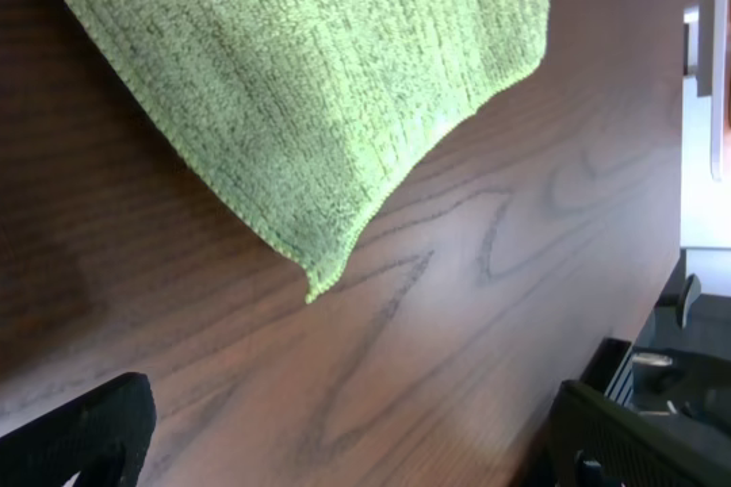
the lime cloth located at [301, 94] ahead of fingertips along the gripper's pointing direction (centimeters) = 8.6
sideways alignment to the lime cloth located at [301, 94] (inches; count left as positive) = 0.6
